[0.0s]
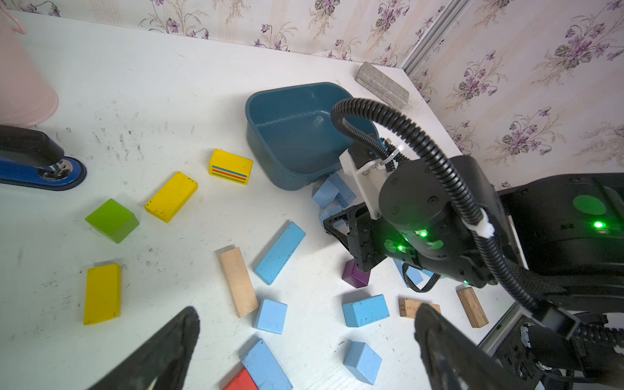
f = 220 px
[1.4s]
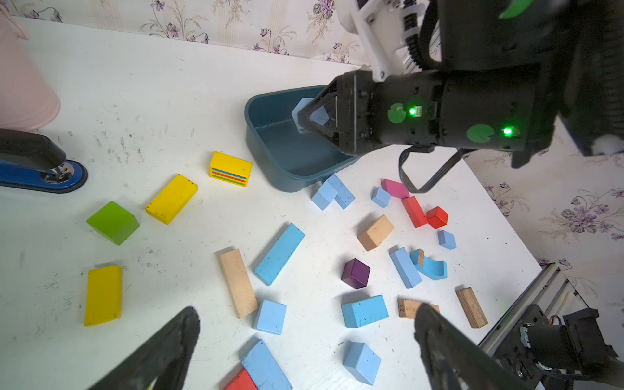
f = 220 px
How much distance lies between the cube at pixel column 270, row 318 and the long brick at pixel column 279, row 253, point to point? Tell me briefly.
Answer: Roughly 0.08 m.
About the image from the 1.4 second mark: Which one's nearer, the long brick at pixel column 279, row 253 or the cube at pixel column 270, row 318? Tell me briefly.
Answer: Going with the cube.
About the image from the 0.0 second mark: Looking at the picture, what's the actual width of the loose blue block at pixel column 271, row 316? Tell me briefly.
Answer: About 0.03 m across.
